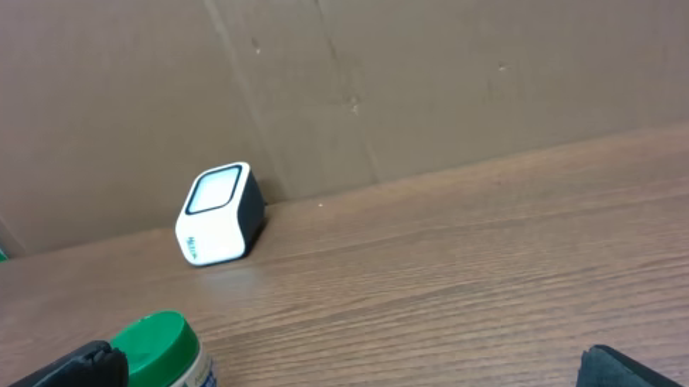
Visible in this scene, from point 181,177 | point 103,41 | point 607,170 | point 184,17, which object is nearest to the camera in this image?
point 607,170

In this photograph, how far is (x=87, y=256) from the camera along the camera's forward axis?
784 millimetres

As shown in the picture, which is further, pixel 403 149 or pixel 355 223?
pixel 403 149

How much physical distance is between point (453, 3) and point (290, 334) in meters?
0.404

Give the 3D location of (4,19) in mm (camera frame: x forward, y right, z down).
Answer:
(691, -500, -257)

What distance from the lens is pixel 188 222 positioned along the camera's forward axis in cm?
58.2

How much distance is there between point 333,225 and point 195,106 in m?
0.279

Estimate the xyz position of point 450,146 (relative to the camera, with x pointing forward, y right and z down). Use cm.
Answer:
(61.0, 14.2, -6.3)

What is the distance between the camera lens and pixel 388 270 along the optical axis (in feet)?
1.486

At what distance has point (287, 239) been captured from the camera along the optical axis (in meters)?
0.590

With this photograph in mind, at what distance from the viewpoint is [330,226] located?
1.899ft

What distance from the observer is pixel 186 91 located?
0.669m

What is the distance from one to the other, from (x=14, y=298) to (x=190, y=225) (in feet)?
1.209

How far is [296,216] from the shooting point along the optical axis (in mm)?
642

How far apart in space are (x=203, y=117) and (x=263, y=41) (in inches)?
6.16

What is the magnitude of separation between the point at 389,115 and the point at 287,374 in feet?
1.194

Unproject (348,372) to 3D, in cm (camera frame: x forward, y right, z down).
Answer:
(35.0, 0.3, 13.7)

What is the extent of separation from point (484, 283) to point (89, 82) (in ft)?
2.119

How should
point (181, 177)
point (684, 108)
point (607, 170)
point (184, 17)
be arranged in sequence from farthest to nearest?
1. point (181, 177)
2. point (184, 17)
3. point (684, 108)
4. point (607, 170)

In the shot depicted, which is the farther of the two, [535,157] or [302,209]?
[302,209]

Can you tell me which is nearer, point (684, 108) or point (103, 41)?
point (684, 108)

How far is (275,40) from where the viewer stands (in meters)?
0.599

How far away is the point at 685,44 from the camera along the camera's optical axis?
490 mm
